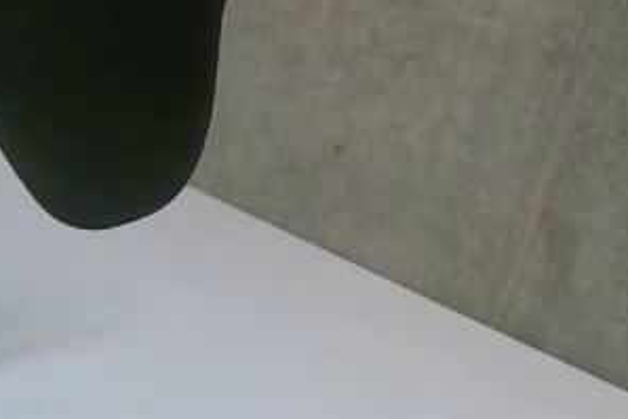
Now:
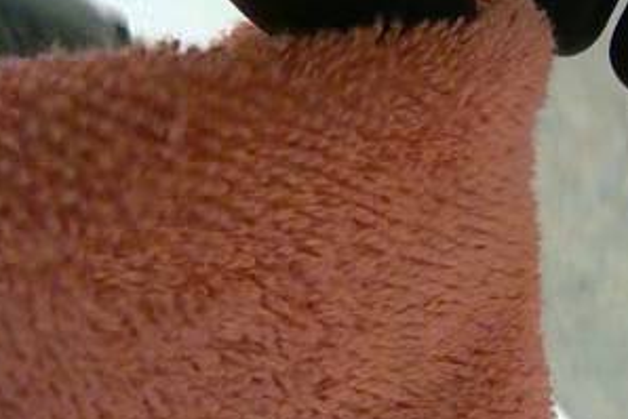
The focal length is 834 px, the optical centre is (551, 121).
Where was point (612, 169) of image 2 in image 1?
[328, 34]
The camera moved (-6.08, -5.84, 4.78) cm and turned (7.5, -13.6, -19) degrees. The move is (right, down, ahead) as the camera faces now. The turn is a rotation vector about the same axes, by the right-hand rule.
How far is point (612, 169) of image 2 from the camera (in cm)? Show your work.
Same point in image 1: (328, 34)
Lens distortion: small
Without the rotation = (328, 34) rotated by (-7.5, 13.6, 19) degrees = (550, 110)
Shift in x = 550 - 612 = -62 px
Pixels from centre = 550 - 551 = -1 px
Depth = (focal length × move right - pixels from centre × move ahead) / shift = (834 × (-6.08) - (-1) × 4.78) / (-62) = (-5070.72 - (-4.78)) / (-62) = -5065.94 / (-62) = 81.7 cm
